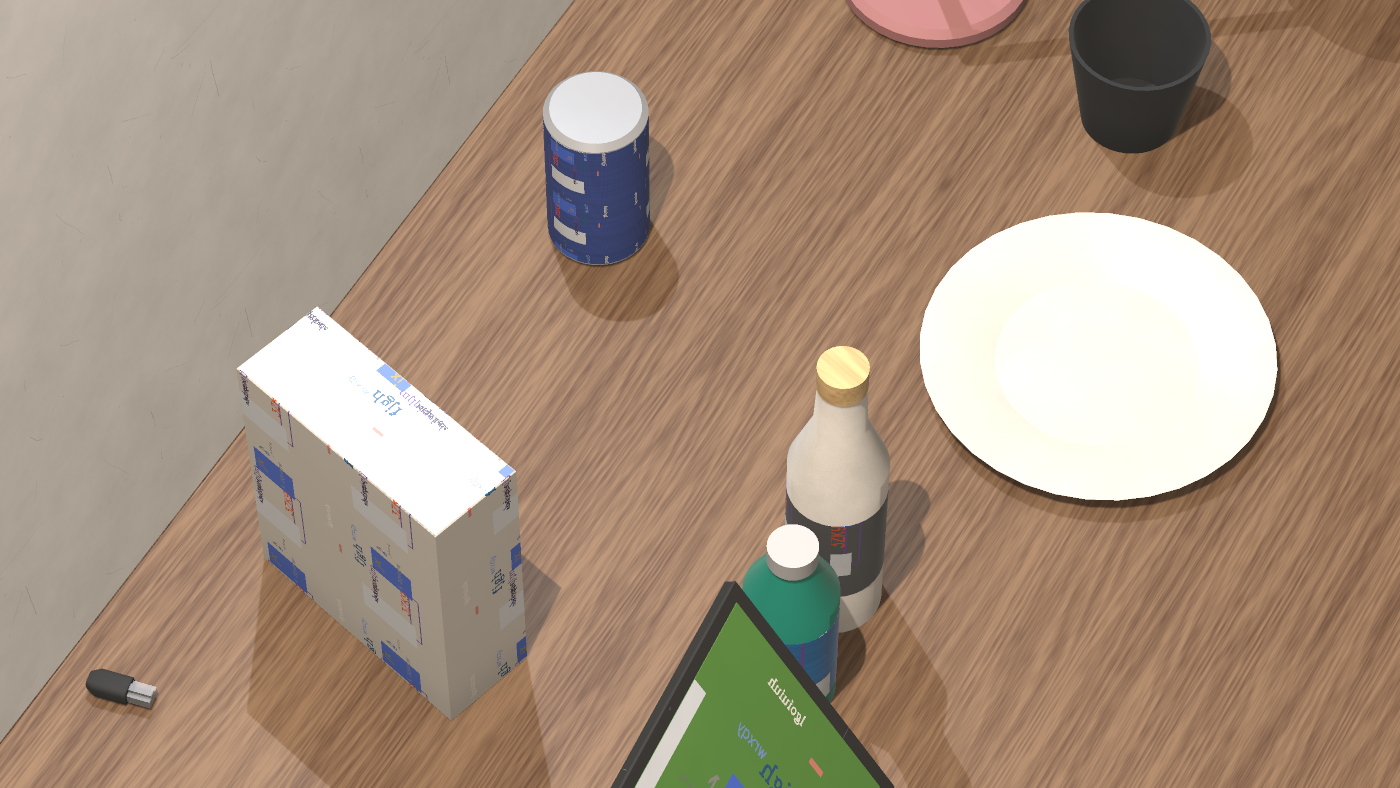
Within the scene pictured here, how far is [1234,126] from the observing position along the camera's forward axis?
280.0 cm

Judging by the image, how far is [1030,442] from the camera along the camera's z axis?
2.64m

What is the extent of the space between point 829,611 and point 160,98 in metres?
0.93

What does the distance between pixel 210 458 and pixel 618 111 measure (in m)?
0.99

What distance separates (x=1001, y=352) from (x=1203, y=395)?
0.426 feet

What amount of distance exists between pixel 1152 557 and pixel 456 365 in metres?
0.45

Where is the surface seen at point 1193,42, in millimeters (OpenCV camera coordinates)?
(320, -228, 2763)

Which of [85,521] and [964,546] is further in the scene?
[85,521]

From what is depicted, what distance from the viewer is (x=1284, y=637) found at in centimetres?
256.7

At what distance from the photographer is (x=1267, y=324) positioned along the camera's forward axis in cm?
268.6

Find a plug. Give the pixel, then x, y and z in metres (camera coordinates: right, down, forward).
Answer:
(120,688), at (-0.344, 0.175, 2.529)

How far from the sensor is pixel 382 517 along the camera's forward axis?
2.41 meters

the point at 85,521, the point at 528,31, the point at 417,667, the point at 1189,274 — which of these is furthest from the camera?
the point at 528,31

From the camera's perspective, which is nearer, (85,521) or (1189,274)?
(1189,274)

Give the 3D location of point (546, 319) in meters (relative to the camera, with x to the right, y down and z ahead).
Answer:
(-0.098, -0.047, 2.706)

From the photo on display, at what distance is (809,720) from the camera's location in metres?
2.44

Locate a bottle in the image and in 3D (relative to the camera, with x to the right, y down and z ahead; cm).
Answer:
[843, 483], at (8.3, 5.1, 244.8)

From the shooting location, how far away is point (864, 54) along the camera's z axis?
283.5 cm

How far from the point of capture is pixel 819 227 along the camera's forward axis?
275.0 centimetres
